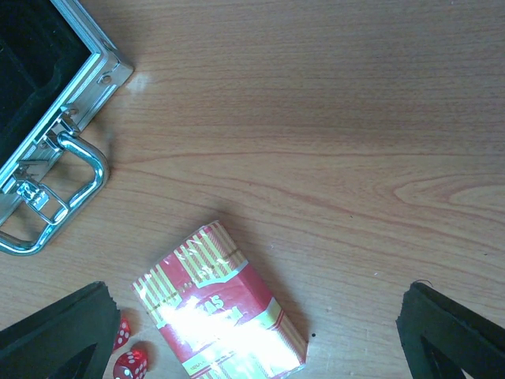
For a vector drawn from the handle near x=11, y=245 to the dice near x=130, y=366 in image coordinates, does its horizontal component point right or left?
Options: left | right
right

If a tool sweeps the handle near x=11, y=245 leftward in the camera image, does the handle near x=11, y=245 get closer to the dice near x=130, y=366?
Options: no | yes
no

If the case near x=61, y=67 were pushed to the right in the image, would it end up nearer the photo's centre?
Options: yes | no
yes

